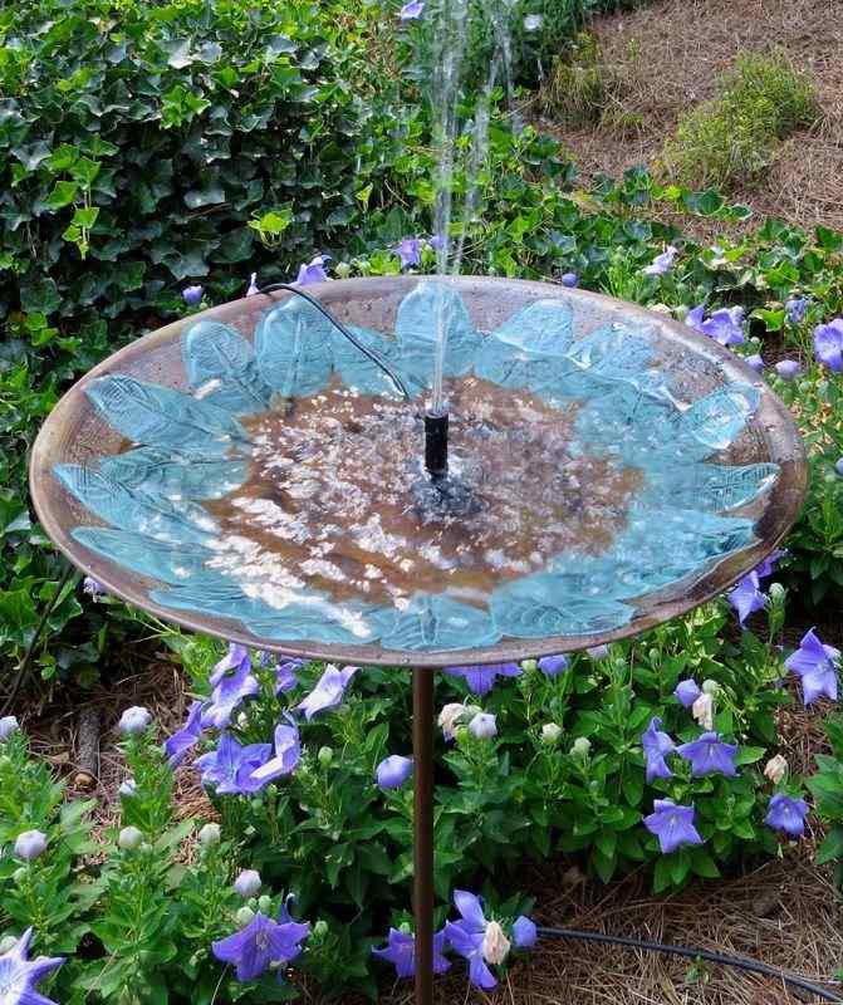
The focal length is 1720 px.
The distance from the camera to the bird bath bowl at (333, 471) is 1392 millimeters.
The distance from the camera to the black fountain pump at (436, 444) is 1357 millimeters.
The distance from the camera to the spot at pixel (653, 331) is 1507 millimeters.
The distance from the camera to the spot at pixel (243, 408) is 1461 millimeters.
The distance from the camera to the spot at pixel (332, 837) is 1583 millimeters.
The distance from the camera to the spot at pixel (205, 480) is 1378 millimeters.
